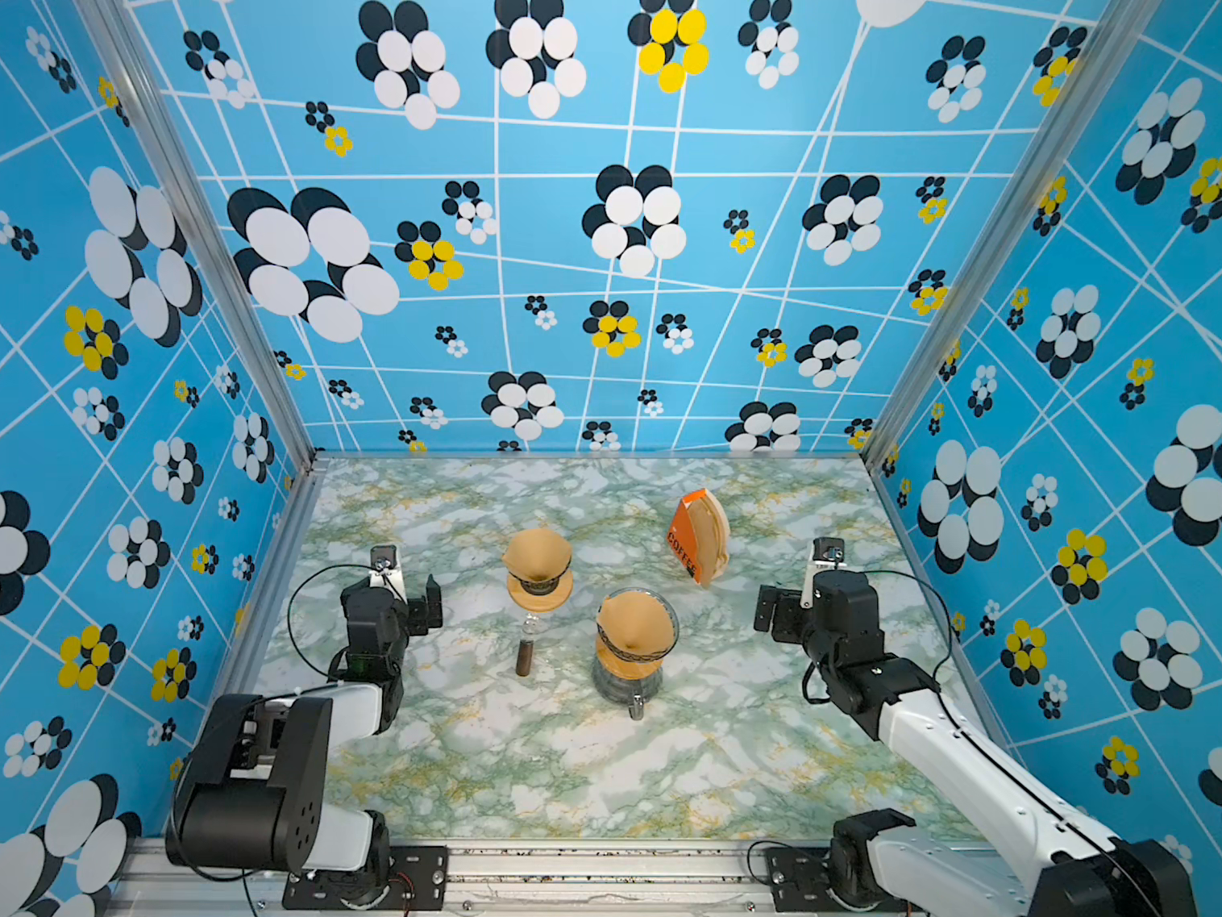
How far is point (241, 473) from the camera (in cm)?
105.5
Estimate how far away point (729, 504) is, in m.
1.15
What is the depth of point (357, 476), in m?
1.20
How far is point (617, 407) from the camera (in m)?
1.19
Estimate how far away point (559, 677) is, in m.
0.93
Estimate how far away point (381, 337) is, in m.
1.07
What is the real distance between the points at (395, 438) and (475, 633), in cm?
48.3
